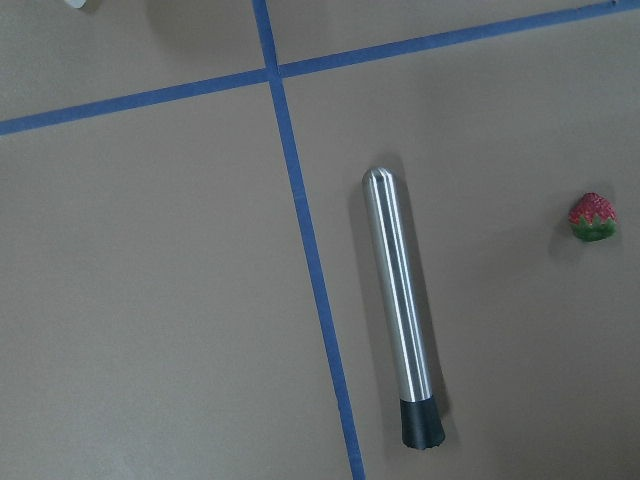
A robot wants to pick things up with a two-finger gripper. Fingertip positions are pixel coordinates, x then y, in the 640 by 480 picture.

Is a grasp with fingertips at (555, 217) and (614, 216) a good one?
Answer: Yes

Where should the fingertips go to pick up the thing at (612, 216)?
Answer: [[586, 248], [589, 184]]

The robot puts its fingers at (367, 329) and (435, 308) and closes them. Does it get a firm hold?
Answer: Yes

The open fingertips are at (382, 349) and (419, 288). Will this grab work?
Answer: No

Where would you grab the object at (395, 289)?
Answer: [[369, 311], [429, 300]]

